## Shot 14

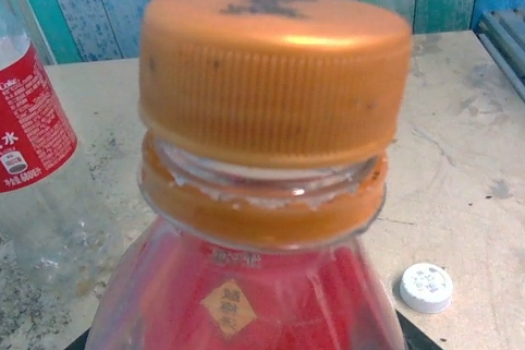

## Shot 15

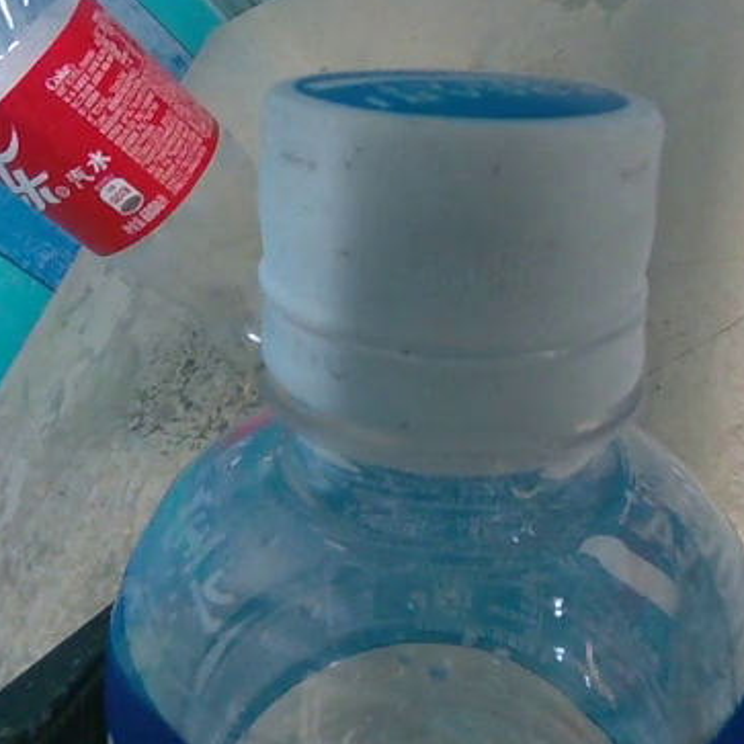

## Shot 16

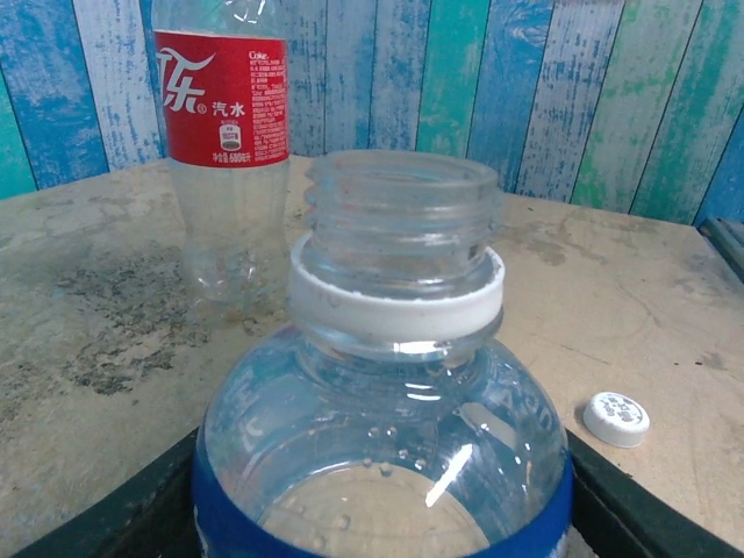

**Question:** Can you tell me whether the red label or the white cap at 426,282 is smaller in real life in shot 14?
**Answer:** white cap

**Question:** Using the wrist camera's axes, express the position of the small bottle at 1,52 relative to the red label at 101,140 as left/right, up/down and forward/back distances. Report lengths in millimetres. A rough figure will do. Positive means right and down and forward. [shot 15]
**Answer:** (-23, -22, -20)

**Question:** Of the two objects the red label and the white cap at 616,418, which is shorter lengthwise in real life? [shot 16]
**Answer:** white cap

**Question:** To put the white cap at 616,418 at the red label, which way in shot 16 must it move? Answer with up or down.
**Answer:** up

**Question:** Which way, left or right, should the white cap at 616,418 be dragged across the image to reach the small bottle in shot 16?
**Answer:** left

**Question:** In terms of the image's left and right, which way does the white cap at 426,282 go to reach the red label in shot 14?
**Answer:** left

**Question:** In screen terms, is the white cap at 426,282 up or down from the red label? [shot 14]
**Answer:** down

